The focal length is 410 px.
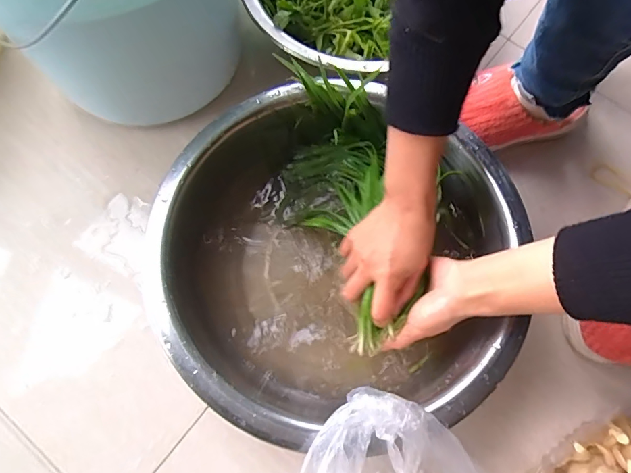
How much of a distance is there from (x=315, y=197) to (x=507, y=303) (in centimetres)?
24.5

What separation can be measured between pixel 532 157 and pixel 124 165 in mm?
539

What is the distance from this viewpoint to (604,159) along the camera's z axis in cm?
54.7

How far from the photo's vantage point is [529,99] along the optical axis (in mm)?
451

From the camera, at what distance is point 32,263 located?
1.610 feet

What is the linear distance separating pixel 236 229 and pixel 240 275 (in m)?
0.054

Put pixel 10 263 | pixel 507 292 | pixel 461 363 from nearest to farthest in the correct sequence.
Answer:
1. pixel 507 292
2. pixel 461 363
3. pixel 10 263

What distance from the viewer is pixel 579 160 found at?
55.2 centimetres

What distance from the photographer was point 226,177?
461 mm

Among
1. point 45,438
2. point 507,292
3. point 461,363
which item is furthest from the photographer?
point 45,438

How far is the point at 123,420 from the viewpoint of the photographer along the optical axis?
44.4cm

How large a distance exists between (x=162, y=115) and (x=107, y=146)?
0.276 feet

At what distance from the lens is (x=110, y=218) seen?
517 mm

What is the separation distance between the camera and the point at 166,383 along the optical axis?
0.459 metres

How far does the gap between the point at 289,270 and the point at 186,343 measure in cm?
14.9

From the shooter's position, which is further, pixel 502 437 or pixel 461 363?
pixel 502 437

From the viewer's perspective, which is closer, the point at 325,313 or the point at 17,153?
the point at 325,313

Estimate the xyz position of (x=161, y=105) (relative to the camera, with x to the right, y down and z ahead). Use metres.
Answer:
(-0.191, -0.162, 0.511)

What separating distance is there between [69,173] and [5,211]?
0.275 feet

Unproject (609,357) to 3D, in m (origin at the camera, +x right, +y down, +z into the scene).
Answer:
(0.319, 0.131, 0.448)

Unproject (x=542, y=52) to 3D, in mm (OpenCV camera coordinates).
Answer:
(214, -173, 389)

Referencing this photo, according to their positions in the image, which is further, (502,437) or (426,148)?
(502,437)

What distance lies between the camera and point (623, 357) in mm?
444
